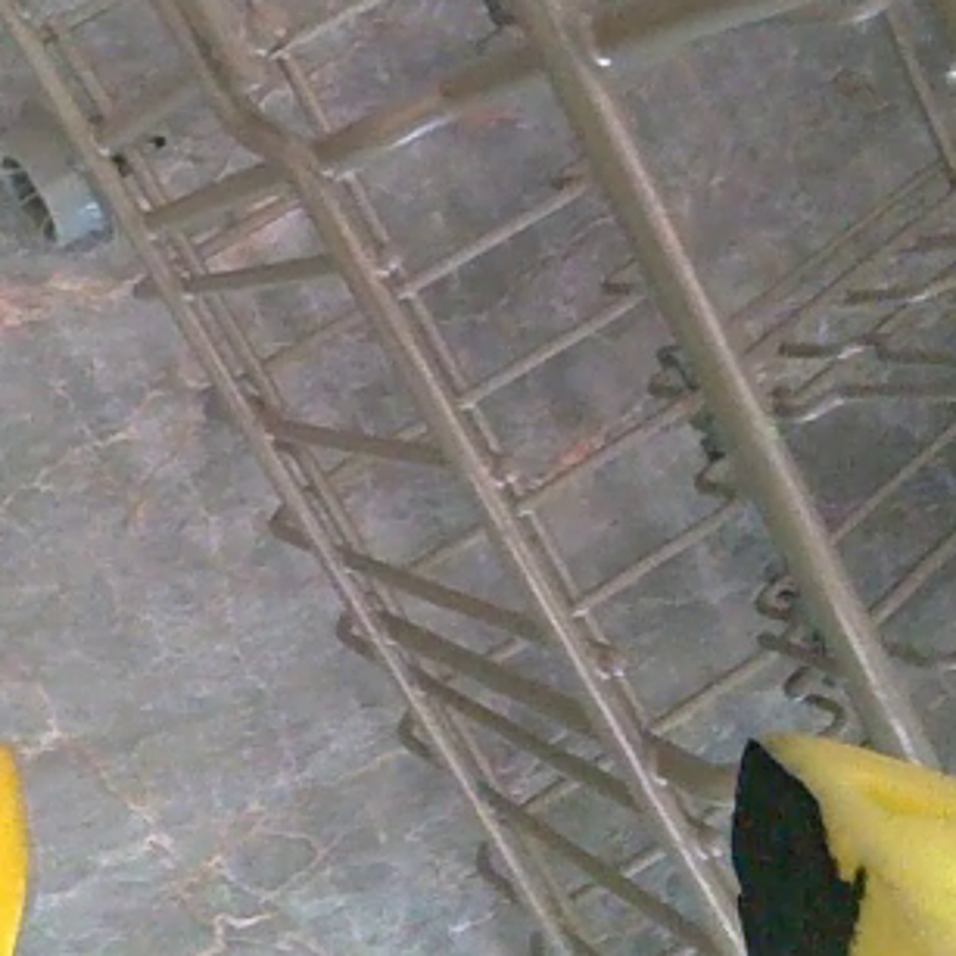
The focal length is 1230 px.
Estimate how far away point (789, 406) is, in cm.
36.6
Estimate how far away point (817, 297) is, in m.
0.373
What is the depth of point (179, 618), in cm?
29.8
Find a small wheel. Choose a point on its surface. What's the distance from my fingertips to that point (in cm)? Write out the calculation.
Where the fingertips would meet: pixel (377, 801), depth ≈ 9.4 cm
Small wheel: pixel (48, 188), depth ≈ 25.2 cm
Ahead = object depth - fingertip depth = 25.2 - 9.4 = 15.8 cm
Right of the fingertips ≈ -6.6 cm
Down from the fingertips ≈ -6.8 cm
Distance = sqrt(ahead^2 + right^2 + down^2) = sqrt(15.8^2 + (-6.6)^2 + (-6.8)^2) = 18.4 cm
